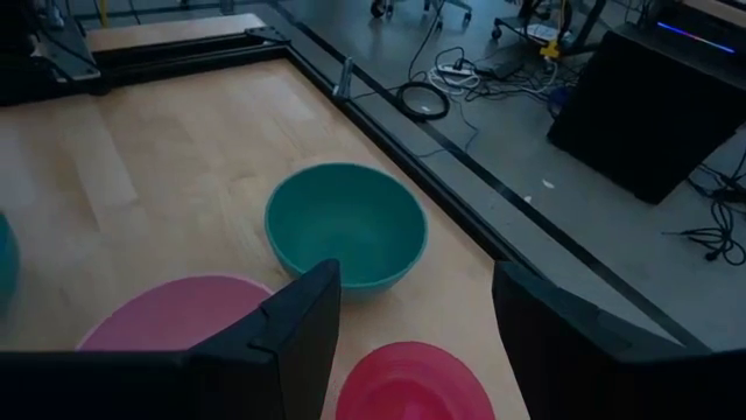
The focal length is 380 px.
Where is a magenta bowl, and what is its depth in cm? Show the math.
Location: (407, 379)
Opposite edges: (345, 380), (478, 380)
Size in pixels = 478 - 345 = 133 px
True size ≈ 10.8 cm
Depth = focal length * true size / size in pixels = 380 * 10.8 / 133 = 30.9 cm
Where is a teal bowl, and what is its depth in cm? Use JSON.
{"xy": [344, 228], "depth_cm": 42.1}
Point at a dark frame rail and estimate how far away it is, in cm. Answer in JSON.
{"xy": [443, 186], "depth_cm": 49.8}
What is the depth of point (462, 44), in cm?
284.7
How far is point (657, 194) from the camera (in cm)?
178.6
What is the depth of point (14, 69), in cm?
47.0
